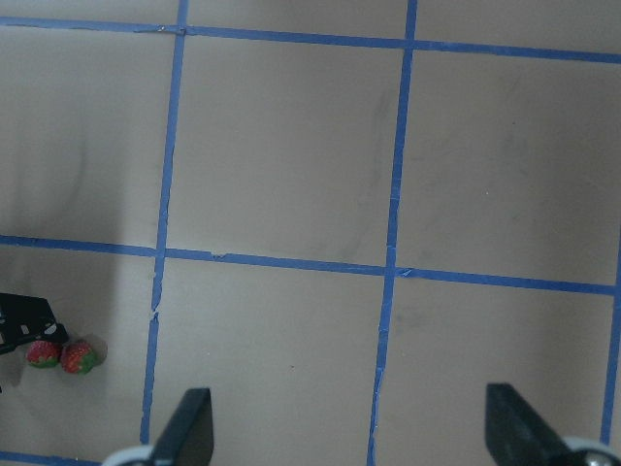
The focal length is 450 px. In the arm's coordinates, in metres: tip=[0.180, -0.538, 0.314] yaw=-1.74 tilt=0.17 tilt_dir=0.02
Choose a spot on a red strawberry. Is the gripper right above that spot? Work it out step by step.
Red strawberry: pixel (44, 353)
Going straight down, the gripper lands at: (337, 307)
Gap right in the image ≈ -0.300 m
Gap up in the image ≈ -0.041 m
Image right, in the arm's axes = (cos(yaw), sin(yaw)) = (cos(-1.74), sin(-1.74)) = (-0.168, -0.986)
Image up, in the arm's axes = (-sin(yaw), cos(yaw)) = (0.986, -0.168)
Move = gap right × image right + gap up × image up = -0.300 × (-0.168, -0.986) + (-0.041) × (0.986, -0.168) = (0.010, 0.303) m
New position = tip + move = (0.180, -0.538) + (0.010, 0.303) = (0.190, -0.235) m
Distance to move = √(0.010² + 0.303²) = 0.303 m
Lined up (within 0.02 m)? 0.303 ≥ 0.02, so no
